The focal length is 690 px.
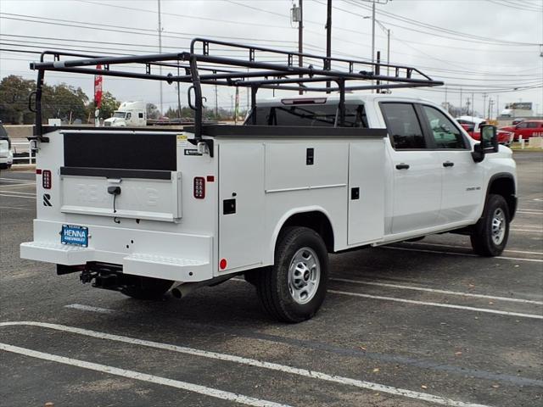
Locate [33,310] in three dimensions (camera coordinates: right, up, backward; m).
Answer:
(-2.34, -1.06, -6.79)

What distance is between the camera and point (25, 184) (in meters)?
23.1

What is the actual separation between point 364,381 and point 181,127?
2656mm

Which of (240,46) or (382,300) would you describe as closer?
(240,46)

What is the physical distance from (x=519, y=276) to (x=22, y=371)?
19.5 ft

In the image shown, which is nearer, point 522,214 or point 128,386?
point 128,386

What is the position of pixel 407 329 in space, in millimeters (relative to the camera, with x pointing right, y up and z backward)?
(1224, -1133, -6203)

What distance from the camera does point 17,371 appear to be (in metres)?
5.07

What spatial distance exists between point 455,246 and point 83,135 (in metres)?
6.58

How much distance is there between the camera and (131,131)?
5867mm

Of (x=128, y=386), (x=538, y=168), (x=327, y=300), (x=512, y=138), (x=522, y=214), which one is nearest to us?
(x=128, y=386)

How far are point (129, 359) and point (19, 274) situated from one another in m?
3.69

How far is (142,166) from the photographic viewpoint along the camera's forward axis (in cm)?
565

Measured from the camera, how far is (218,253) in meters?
5.41

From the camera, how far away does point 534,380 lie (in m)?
4.98

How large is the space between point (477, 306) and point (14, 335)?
4443 millimetres

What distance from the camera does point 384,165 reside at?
24.0 ft

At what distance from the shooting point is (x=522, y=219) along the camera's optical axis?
14125mm

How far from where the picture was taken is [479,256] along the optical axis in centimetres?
973

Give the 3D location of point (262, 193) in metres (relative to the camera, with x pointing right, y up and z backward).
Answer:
(-0.07, 0.08, -5.79)

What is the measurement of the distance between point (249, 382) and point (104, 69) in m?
3.70

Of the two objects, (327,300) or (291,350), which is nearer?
(291,350)

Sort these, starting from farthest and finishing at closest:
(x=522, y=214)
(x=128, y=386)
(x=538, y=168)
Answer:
(x=538, y=168)
(x=522, y=214)
(x=128, y=386)
